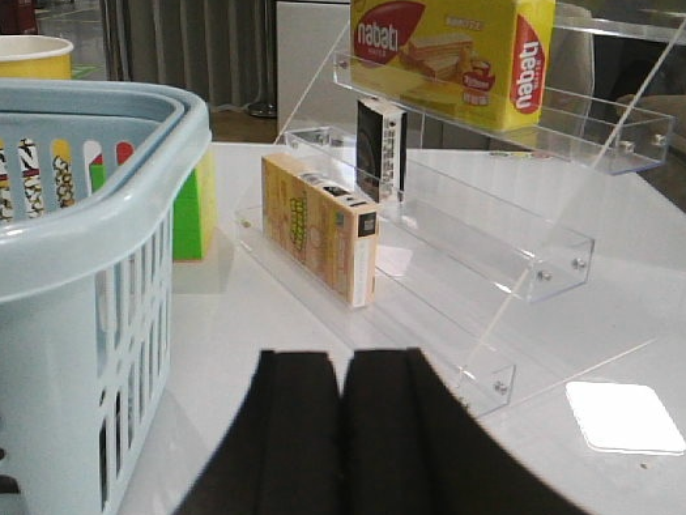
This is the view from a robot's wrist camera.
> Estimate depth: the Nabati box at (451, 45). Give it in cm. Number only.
46.9
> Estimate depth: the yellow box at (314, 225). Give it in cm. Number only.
51.7
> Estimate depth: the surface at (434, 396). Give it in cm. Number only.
9.7
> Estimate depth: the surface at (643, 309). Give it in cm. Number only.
52.8
